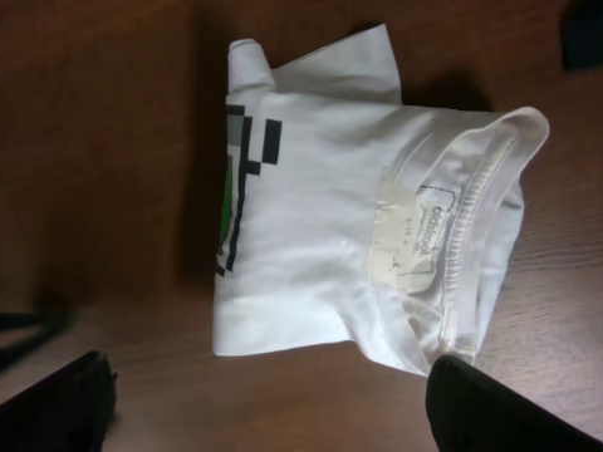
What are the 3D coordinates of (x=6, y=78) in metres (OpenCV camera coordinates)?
(-0.226, -0.113, 0.293)

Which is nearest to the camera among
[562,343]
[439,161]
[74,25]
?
[439,161]

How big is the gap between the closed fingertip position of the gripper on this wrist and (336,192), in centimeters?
18.7

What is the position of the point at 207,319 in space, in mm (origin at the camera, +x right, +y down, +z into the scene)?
(-78, 78, 334)

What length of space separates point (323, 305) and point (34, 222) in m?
0.24

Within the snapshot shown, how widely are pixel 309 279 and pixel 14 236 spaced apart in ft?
0.81

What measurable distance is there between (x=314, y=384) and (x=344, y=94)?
0.23 metres

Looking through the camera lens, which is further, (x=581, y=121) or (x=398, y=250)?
(x=581, y=121)

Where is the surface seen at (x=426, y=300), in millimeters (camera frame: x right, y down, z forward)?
(84, 51, 284)

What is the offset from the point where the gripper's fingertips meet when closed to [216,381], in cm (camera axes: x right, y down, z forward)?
(-6.6, 9.9, 25.1)

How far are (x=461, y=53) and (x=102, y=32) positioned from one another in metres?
0.26

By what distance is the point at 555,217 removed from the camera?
0.32m

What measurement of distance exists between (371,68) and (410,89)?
3.2cm

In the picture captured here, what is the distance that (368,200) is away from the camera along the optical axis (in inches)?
10.71

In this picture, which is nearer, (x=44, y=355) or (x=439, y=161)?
(x=439, y=161)

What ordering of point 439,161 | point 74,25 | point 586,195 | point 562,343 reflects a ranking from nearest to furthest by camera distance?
1. point 439,161
2. point 74,25
3. point 586,195
4. point 562,343

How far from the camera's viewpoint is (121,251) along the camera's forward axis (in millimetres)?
322

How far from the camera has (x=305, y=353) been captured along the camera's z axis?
0.34 m

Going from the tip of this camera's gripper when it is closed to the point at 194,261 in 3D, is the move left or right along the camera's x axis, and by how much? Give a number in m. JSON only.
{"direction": "left", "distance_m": 0.079}

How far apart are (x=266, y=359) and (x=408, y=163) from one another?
196mm

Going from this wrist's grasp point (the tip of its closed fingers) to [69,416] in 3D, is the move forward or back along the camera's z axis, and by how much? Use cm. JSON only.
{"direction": "back", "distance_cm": 2.2}

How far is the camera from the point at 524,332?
13.26 inches

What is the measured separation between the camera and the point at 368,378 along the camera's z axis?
34.5 cm

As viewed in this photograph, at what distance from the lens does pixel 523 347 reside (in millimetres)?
339

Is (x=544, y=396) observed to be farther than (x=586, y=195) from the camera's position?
Yes

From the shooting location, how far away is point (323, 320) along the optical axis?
0.950ft

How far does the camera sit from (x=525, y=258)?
0.32 meters
